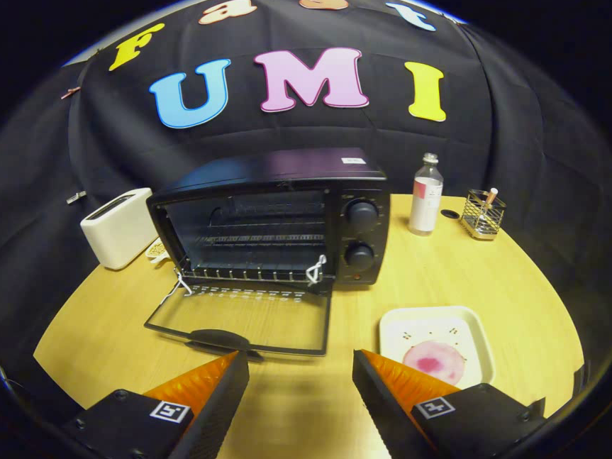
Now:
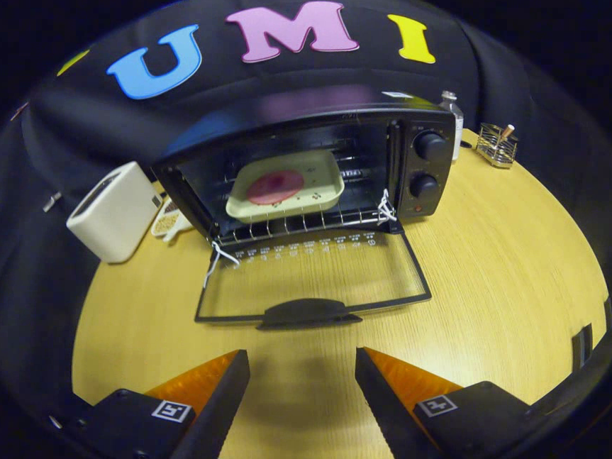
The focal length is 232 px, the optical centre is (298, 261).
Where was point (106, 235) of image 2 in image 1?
[110, 244]
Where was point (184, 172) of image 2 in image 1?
[169, 212]
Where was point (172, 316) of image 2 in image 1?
[133, 325]
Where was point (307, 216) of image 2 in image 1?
[250, 268]
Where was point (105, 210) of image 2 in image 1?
[115, 222]
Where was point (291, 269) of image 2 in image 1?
[232, 309]
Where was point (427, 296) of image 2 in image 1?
[322, 352]
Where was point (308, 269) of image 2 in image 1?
[245, 312]
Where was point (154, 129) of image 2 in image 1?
[176, 161]
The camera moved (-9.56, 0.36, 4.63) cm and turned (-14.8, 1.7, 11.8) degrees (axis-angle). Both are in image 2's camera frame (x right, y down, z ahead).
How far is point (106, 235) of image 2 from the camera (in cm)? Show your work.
Match in image 1: (110, 244)
Lens distortion: too large to triangulate
Depth by eye ≈ 35.7 cm
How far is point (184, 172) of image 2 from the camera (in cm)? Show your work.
Match in image 1: (169, 212)
Lens distortion: too large to triangulate
Depth by eye ≈ 24.3 cm
